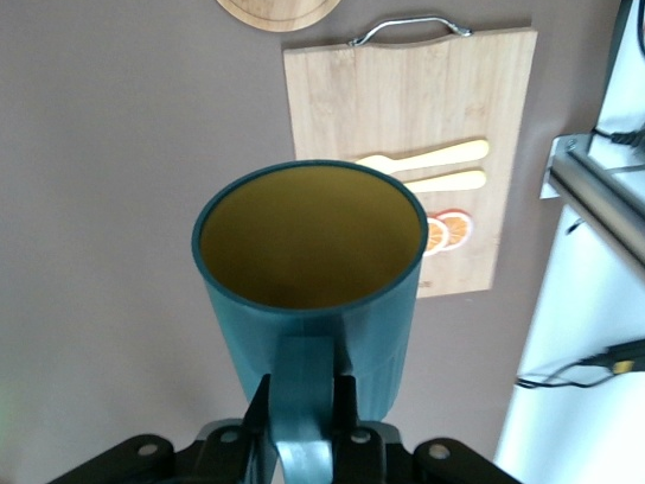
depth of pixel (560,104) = 48.6 centimeters
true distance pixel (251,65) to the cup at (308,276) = 30.2 centimeters
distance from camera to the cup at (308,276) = 20.5 centimeters
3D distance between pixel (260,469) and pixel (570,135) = 51.2 centimeters
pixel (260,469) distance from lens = 12.5 centimeters
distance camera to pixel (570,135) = 50.3 centimeters
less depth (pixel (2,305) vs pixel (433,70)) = Pixel (433,70)
